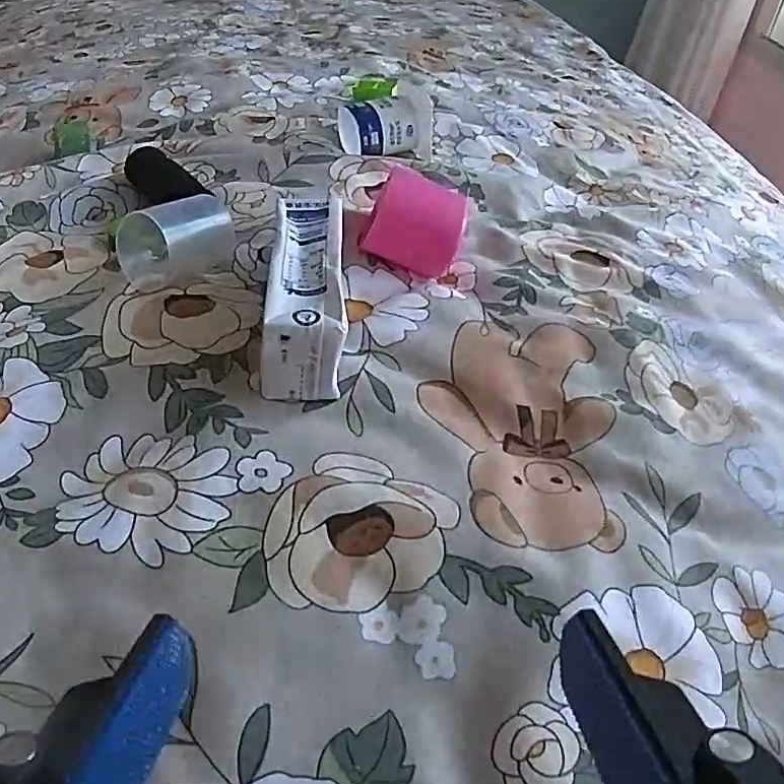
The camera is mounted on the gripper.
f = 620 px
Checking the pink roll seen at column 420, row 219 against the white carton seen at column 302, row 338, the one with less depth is the white carton.
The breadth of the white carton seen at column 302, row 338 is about 4 cm.
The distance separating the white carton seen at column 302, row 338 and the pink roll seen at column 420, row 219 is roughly 14 cm.
